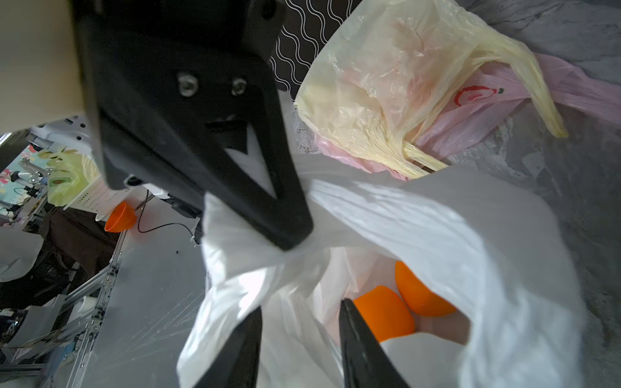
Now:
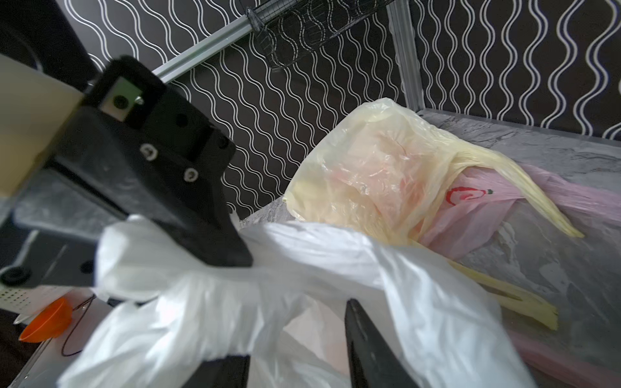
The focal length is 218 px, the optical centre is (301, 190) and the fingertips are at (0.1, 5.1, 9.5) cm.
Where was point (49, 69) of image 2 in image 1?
out of view
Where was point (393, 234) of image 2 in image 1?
[392, 137]
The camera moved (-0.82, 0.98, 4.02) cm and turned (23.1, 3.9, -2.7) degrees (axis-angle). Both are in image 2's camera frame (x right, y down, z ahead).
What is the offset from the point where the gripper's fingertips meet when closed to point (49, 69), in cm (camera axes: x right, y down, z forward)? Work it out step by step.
Same point in image 1: out of view, so can't triangulate
Depth ≈ 11.9 cm
Right of the camera ≈ -13.8 cm
Down from the camera ≈ -6.2 cm
Offset = (right, down, depth) - fingertips = (-13.8, -6.2, 11.9) - (0.1, 5.1, 9.5) = (-13.9, -11.3, 2.4) cm
Would closing now pinch that exact spot? no
